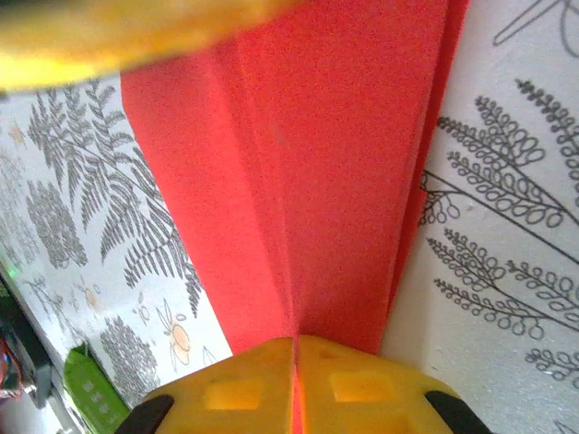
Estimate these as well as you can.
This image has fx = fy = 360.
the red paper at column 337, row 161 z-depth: 68 millimeters
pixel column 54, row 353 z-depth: 265 millimeters
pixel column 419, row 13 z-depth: 55 millimeters
